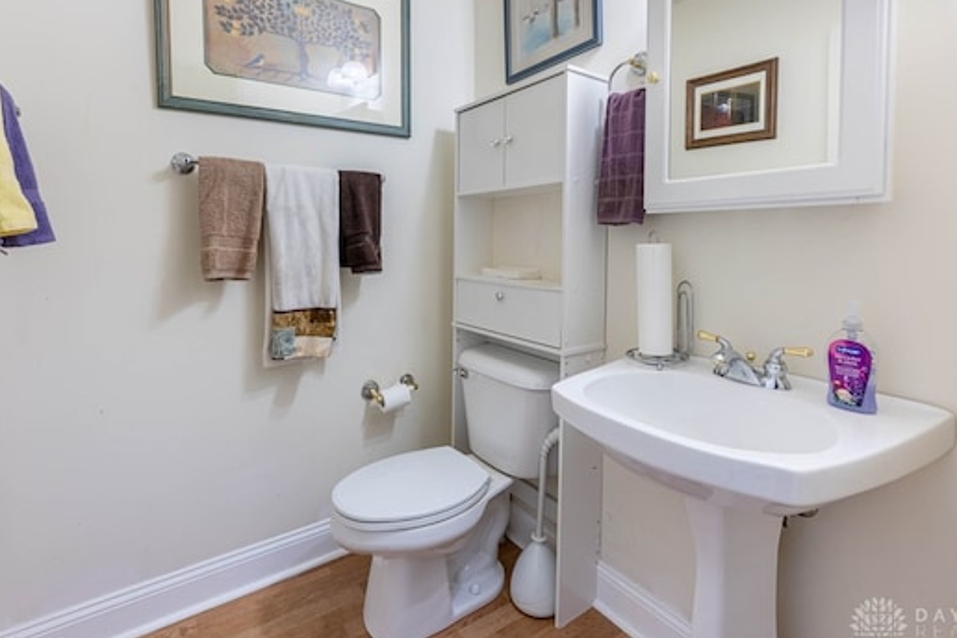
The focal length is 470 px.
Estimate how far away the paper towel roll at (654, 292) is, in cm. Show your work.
Opposite edges: (653, 242), (656, 357)
Physical size ≈ 29.0 cm
Apparent size = sqrt((656 - 653)^2 + (357 - 242)^2) = 115 px
Distance = focal length * physical size / apparent size = 470 * 29.0 / 115 = 118.5 cm
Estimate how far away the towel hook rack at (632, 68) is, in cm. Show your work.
Opposite edges: (607, 89), (659, 76)
Physical size ≈ 14.5 cm
Apparent size = sqrt((659 - 607)^2 + (89 - 76)^2) = 54 px
Distance = focal length * physical size / apparent size = 470 * 14.5 / 54 = 126.2 cm
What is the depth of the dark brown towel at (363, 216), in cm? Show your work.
Opposite edges: (360, 171), (360, 273)
Physical size ≈ 34.3 cm
Apparent size = 273 - 171 = 102 px
Distance = focal length * physical size / apparent size = 470 * 34.3 / 102 = 158.0 cm
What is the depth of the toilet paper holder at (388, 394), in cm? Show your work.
Opposite edges: (362, 398), (418, 387)
Physical size ≈ 20.7 cm
Apparent size = sqrt((418 - 362)^2 + (398 - 387)^2) = 57 px
Distance = focal length * physical size / apparent size = 470 * 20.7 / 57 = 170.7 cm
